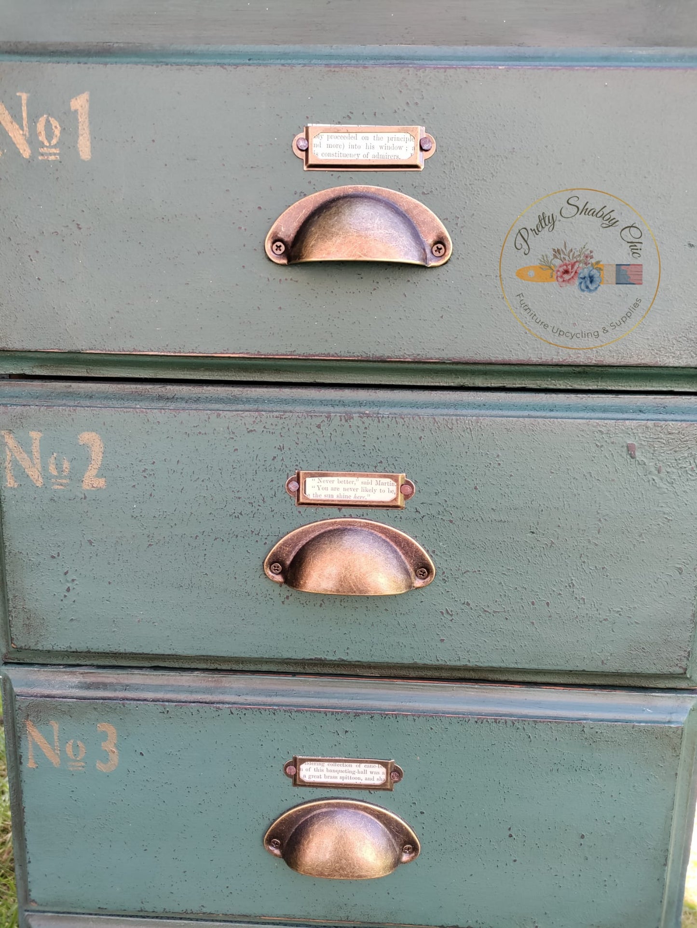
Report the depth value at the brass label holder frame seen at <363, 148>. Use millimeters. 408 millimetres
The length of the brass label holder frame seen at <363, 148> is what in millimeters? 62 millimetres
